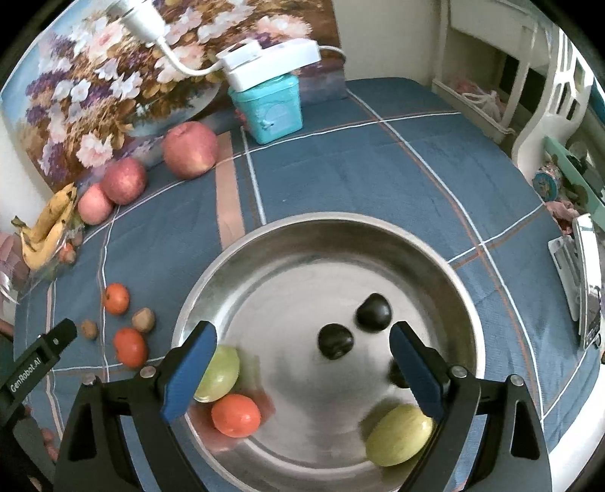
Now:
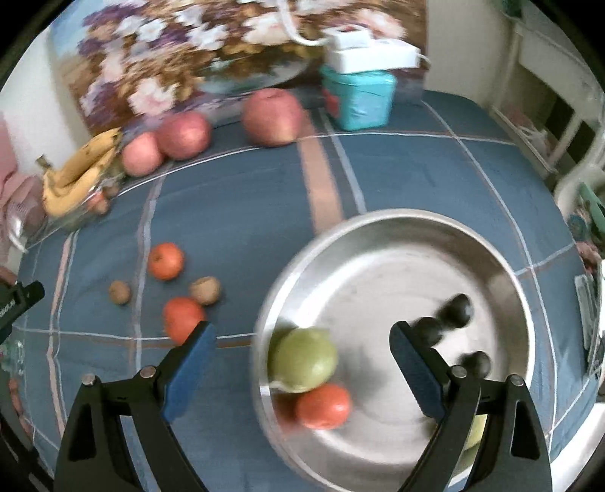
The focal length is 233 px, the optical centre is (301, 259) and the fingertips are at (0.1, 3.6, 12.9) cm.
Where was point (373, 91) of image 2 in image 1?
[276, 99]
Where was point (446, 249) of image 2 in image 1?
[355, 247]
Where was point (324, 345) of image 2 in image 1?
[227, 358]
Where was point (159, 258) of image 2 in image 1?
[109, 297]
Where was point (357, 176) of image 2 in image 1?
[261, 191]
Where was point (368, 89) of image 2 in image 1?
[270, 98]
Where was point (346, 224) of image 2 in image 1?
[238, 242]
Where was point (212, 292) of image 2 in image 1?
[146, 321]
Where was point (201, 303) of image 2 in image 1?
[140, 331]
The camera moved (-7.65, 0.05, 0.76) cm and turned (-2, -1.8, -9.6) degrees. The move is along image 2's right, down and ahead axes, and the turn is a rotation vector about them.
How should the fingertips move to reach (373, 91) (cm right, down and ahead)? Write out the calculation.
Match in image 1: (276, 99)
Lens distortion: too large to triangulate
Estimated depth ≈ 21.4 cm
Right of the camera ≈ 8.6 cm
Down from the camera ≈ -20.1 cm
Offset = (right, down, depth) - fingertips = (8.6, -20.1, 21.4) - (0.1, 3.6, 12.9) = (8.5, -23.7, 8.5) cm
Between the fingers? no
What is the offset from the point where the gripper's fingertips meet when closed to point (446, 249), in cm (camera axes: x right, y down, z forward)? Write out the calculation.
Match in image 1: (355, 247)
Lens distortion: too large to triangulate
Estimated depth ≈ 17.5 cm
Right of the camera ≈ 12.7 cm
Down from the camera ≈ -0.9 cm
Offset = (right, down, depth) - fingertips = (12.7, -0.9, 17.5) - (0.1, 3.6, 12.9) = (12.6, -4.5, 4.6) cm
Between the fingers? no
